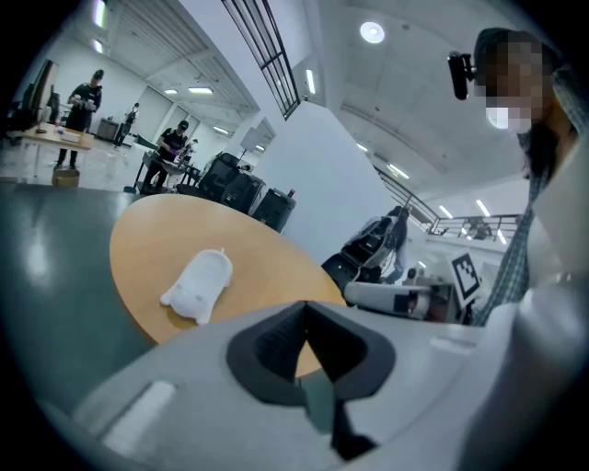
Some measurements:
Determine the distance from the white toy seen at column 197, row 286 to the spot at pixel column 295, row 117. 364 cm
What is the depth separation between the white toy seen at column 197, row 286 and the spot at pixel column 363, row 216, the farther of the two? 227 cm
how far away is the spot at pixel column 322, row 252 from the camera in this shot 262 cm
For this photo, is the spot at pixel column 239, row 214 or the spot at pixel column 318, row 210 closer to the camera? The spot at pixel column 239, row 214
Let me check the distance from the spot at pixel column 318, row 210 to the spot at pixel column 322, row 252. 81 cm
Would the spot at pixel column 295, row 117 be more than 100 cm from the camera in this shot? Yes or no? Yes
Now find how far the spot at pixel column 363, row 122 is from the spot at pixel column 364, row 173. 311 cm
